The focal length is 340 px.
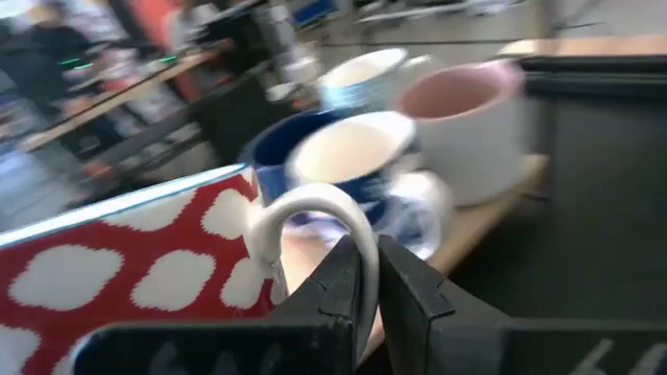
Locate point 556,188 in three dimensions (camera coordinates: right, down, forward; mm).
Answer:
(210, -3, 320)

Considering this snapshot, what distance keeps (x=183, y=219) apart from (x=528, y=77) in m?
0.535

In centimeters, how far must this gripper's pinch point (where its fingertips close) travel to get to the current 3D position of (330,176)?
8.4

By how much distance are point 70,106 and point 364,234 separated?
102.36 inches

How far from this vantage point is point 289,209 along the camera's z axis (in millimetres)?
93

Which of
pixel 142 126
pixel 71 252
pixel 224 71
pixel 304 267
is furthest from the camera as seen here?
pixel 224 71

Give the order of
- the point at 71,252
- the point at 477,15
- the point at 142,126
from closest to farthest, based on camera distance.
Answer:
1. the point at 71,252
2. the point at 142,126
3. the point at 477,15

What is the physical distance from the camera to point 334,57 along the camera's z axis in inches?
137.41

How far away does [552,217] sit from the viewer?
11.63 inches

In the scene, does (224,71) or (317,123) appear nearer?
(317,123)

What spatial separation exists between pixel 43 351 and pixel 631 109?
1.668ft

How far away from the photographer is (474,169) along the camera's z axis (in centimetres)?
24.6

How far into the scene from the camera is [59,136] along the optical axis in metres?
1.922

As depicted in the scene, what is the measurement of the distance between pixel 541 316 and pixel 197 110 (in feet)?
7.625

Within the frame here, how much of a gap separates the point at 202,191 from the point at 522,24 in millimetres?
3243

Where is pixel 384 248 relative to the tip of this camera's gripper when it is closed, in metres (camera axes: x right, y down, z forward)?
(0.003, -0.003, -0.017)

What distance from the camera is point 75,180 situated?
1992 mm

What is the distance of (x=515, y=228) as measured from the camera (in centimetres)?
30.0

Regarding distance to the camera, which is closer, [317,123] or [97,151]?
[317,123]

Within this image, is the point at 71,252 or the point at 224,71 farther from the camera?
the point at 224,71

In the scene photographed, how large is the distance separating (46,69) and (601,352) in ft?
9.728

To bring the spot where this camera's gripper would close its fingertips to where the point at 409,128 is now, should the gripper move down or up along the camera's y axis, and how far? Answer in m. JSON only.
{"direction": "up", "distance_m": 0.055}

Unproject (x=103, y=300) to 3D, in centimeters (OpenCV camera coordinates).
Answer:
(-5.5, 2.6, 7.8)

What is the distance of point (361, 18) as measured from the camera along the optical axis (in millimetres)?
3872

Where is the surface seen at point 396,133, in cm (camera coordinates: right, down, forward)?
(3.5, -3.4, 19.9)

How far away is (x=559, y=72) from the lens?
0.469 metres

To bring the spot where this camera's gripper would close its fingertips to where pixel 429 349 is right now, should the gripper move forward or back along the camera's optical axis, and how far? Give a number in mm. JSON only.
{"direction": "back", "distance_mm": 53}
